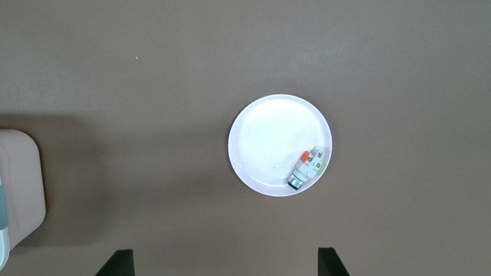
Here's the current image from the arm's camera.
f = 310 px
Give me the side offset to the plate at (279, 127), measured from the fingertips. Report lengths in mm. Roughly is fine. 75 mm right
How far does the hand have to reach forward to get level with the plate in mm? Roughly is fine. 409 mm
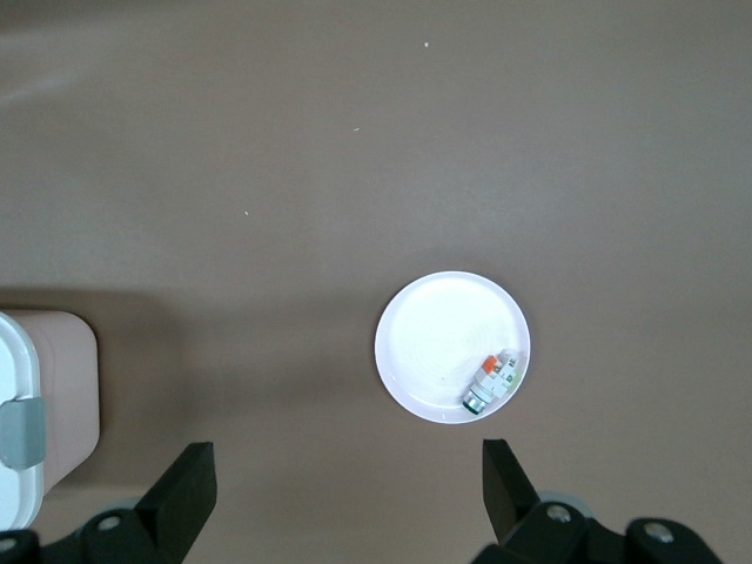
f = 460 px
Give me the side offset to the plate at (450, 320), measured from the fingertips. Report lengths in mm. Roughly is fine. 102 mm right
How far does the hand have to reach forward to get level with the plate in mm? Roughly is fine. 390 mm
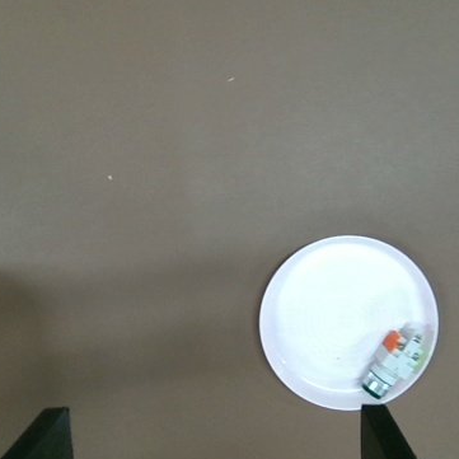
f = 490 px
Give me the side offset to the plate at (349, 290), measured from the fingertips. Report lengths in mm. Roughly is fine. 122 mm right
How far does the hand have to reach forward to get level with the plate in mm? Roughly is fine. 360 mm
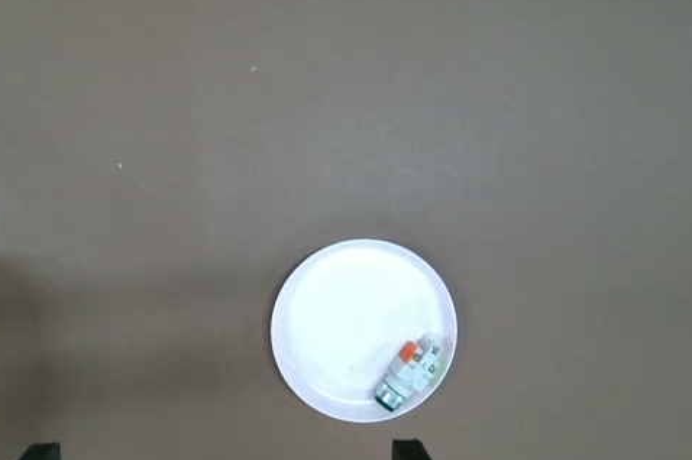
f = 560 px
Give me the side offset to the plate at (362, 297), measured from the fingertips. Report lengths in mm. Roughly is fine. 116 mm right
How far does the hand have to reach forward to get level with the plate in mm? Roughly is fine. 406 mm
